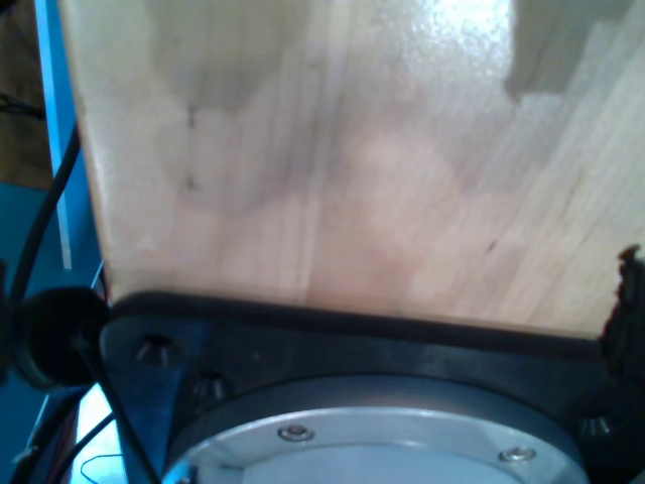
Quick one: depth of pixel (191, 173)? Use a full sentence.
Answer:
From the viewpoint of this photo, pixel (191, 173) is 11.6 cm away.
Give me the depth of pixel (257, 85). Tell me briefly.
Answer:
Pixel (257, 85) appears at a camera distance of 10.3 cm.
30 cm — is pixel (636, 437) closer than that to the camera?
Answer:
Yes.
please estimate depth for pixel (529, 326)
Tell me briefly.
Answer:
The distance from the camera to pixel (529, 326) is 14.3 cm.
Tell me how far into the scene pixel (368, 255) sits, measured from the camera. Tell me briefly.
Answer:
By my estimate, pixel (368, 255) is 12.9 cm from the camera.
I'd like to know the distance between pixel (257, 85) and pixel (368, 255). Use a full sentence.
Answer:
A straight line from pixel (257, 85) to pixel (368, 255) would be 4.4 cm long.
